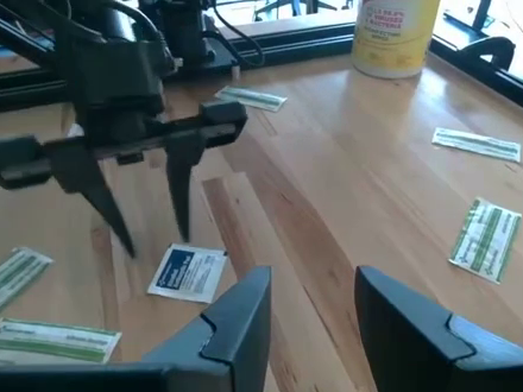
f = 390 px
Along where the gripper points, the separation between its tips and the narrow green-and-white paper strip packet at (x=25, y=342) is 11.4 cm.
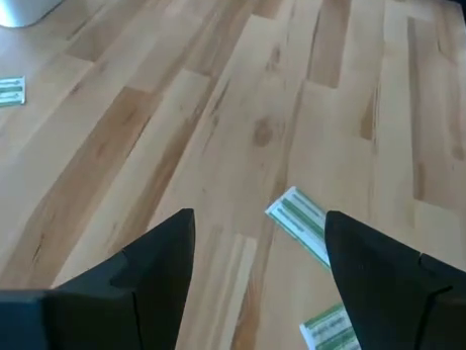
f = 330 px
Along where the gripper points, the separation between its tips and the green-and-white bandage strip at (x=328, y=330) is 8.5 cm.
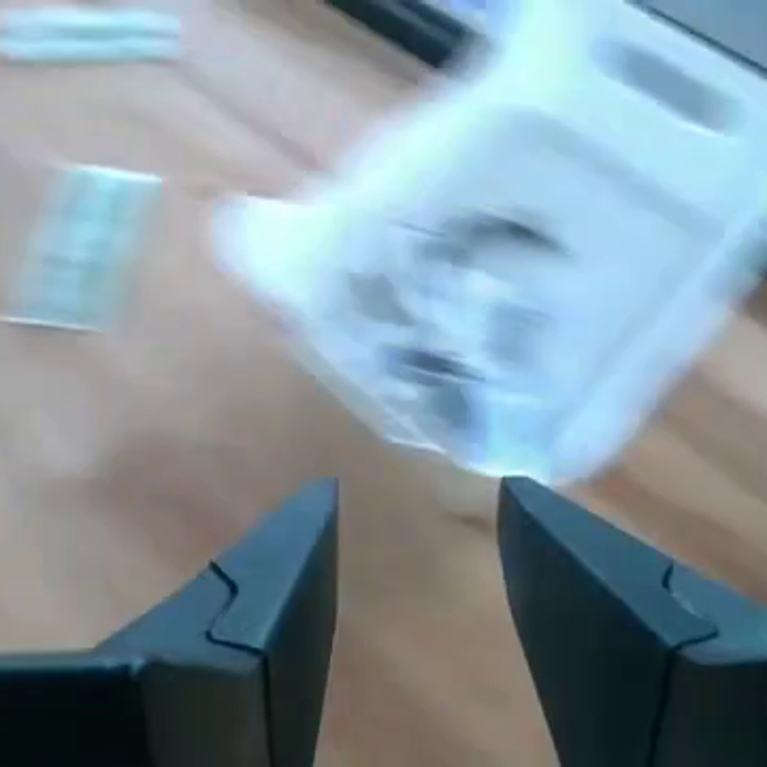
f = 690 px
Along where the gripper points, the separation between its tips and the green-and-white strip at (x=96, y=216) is 23.3 cm.
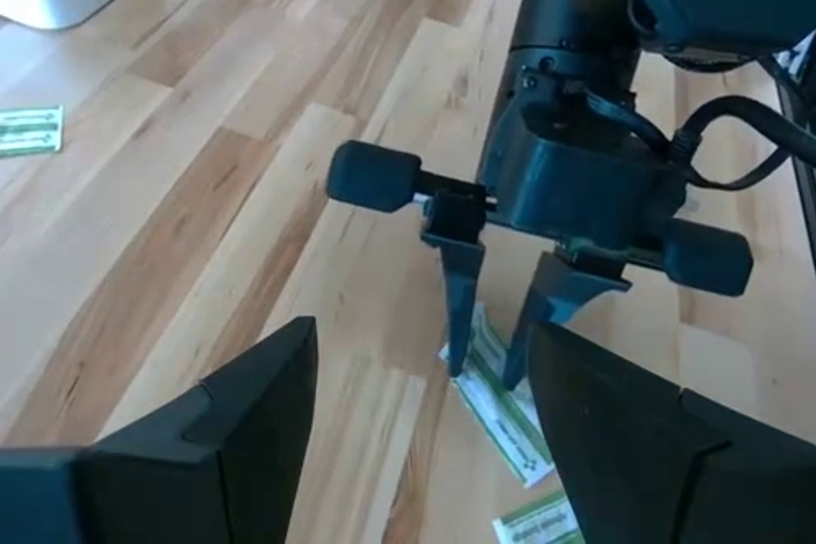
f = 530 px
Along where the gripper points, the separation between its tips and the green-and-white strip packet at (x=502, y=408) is 12.4 cm.
